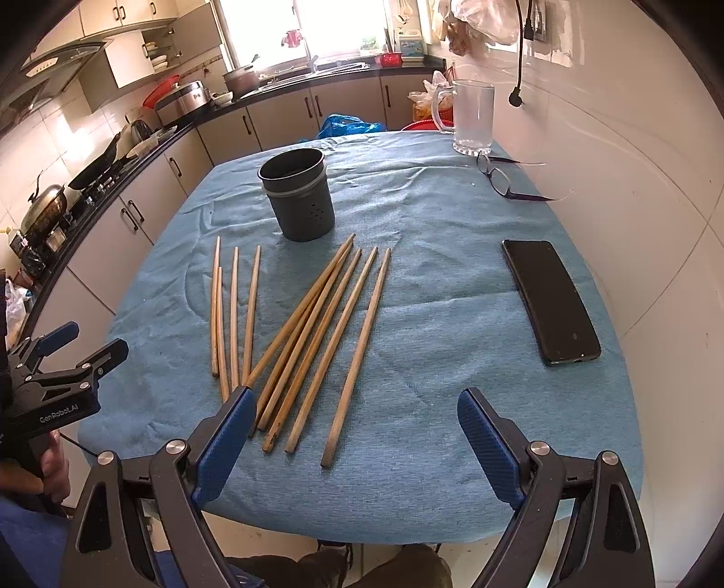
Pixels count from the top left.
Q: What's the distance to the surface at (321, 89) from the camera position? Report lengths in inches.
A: about 42.7 inches
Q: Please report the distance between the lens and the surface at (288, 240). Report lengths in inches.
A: about 14.0 inches
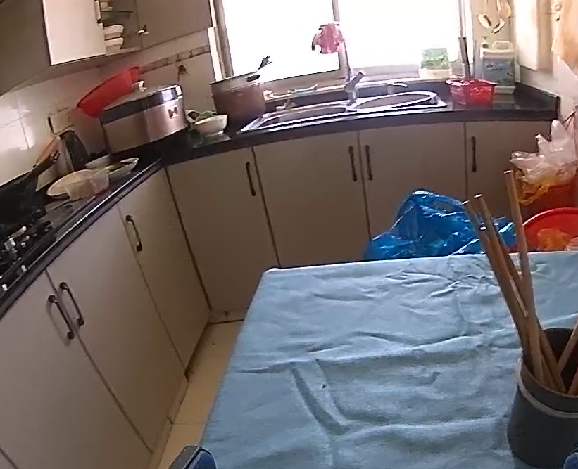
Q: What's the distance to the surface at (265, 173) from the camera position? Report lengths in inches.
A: about 61.7 inches
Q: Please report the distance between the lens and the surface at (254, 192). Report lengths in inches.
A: about 63.1 inches
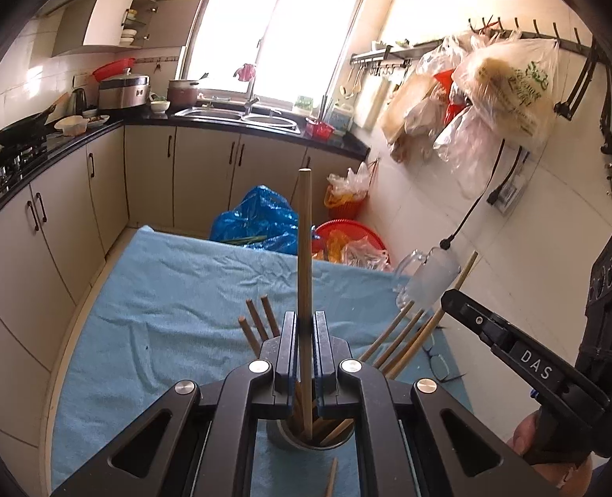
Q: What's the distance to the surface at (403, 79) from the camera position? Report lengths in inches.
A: about 35.8 inches
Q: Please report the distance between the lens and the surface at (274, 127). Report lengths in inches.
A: about 48.0 inches
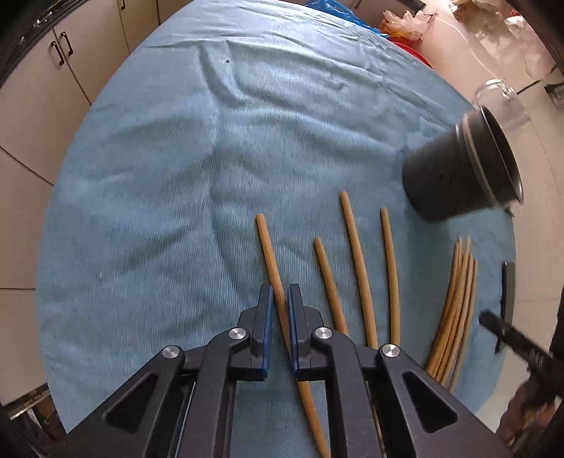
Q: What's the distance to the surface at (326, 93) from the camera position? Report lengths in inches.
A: about 6.7 inches
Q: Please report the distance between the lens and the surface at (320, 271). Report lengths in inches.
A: about 5.4 inches
